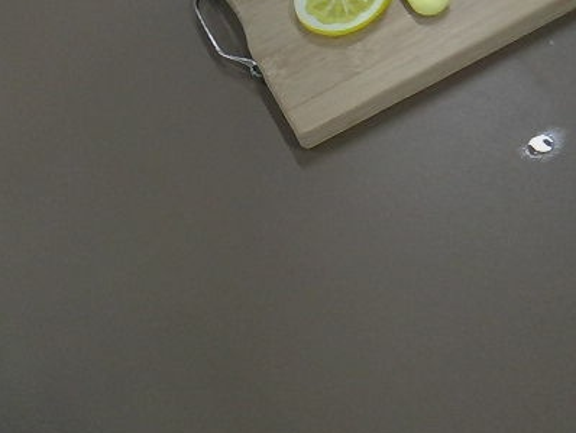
If I'm looking through this camera, how far away is the point at (350, 68)?
[1] 40 cm
[2] 58 cm
Answer: [1] 40 cm
Between the point at (122, 18) and the point at (401, 5), which is nearer the lens?
[1] the point at (401, 5)
[2] the point at (122, 18)
Answer: [1] the point at (401, 5)
Can you see whether the point at (540, 377) or the point at (73, 294) is farther from the camera?
[1] the point at (73, 294)
[2] the point at (540, 377)
Answer: [1] the point at (73, 294)
Give me the range from the camera to the point at (382, 312).
[1] 68 cm
[2] 18 cm
[3] 35 cm
Answer: [3] 35 cm
Depth estimate for the point at (52, 356), please.
[1] 59 cm
[2] 40 cm
[3] 27 cm
[4] 86 cm
Answer: [2] 40 cm
Give the 3D distance separating the point at (401, 5) and the point at (73, 294).
[1] 19 cm
[2] 13 cm
[3] 27 cm
Answer: [3] 27 cm
